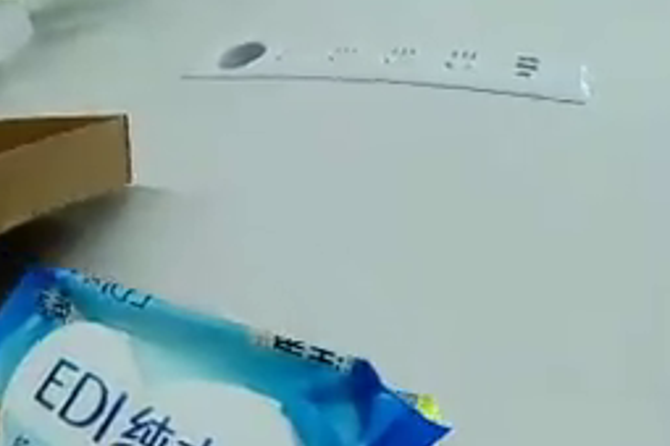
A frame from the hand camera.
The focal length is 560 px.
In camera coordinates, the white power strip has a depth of 31.3 cm.
